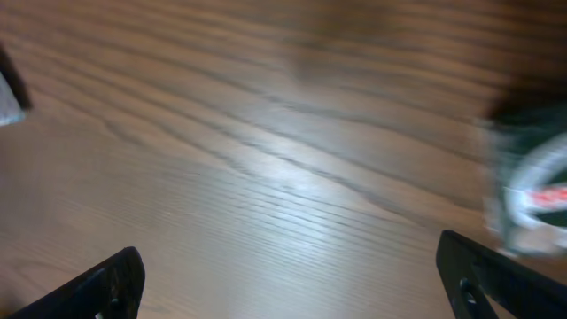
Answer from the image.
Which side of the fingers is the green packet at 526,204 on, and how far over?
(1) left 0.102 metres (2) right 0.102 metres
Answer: 2
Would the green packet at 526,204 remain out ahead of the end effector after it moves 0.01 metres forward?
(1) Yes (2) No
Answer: 1
